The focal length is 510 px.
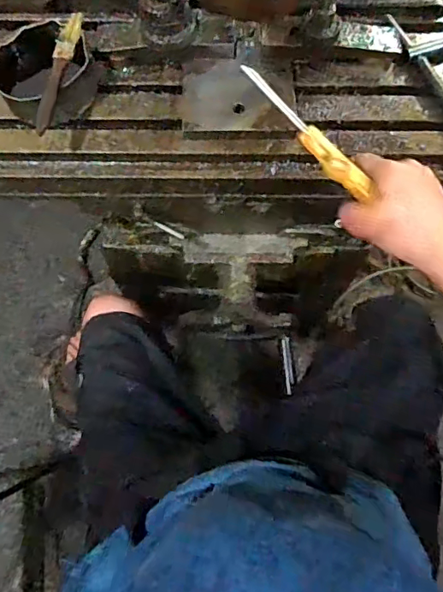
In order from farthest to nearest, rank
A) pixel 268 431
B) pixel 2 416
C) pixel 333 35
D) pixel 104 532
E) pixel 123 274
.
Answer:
1. pixel 2 416
2. pixel 123 274
3. pixel 268 431
4. pixel 104 532
5. pixel 333 35

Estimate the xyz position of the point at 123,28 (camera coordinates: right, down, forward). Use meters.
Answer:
(-0.118, -0.320, 0.551)

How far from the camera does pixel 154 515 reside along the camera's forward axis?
56.8 centimetres

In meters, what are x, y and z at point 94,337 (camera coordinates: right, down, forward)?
(-0.176, 0.048, 0.729)

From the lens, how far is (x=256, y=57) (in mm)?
549

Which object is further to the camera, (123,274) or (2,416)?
(2,416)

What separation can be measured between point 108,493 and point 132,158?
1.264 ft

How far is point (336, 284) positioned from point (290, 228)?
0.681 feet

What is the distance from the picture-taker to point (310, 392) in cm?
70.1

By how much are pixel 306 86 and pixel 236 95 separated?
0.303ft

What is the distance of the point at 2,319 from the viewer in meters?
1.424

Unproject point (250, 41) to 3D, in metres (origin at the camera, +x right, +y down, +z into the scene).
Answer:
(0.033, -0.295, 0.538)

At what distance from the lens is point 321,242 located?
2.331ft

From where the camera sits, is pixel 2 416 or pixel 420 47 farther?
pixel 2 416

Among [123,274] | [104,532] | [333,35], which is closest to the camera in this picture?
[333,35]

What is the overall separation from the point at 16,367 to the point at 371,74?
1203mm

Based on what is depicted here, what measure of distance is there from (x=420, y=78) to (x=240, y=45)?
0.219m

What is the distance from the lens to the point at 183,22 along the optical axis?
1.699ft

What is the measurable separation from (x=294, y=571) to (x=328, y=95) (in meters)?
0.468

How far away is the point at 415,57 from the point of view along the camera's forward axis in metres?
0.566

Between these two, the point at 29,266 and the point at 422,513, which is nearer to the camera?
the point at 422,513

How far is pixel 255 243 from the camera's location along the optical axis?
702mm

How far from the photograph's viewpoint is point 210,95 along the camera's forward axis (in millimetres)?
540
